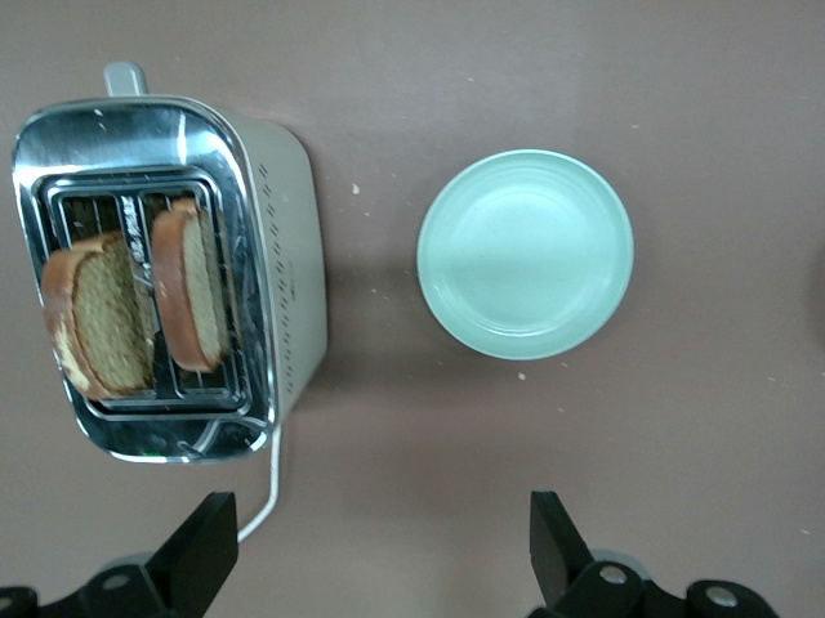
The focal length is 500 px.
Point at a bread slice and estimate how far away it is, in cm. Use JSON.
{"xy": [96, 308], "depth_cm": 30.9}
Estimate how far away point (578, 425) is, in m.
0.540
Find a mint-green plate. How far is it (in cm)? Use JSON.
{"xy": [525, 241], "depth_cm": 48.2}
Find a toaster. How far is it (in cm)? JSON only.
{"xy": [101, 166], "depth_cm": 30.4}
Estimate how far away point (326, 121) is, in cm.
46.5
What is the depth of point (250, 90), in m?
0.460
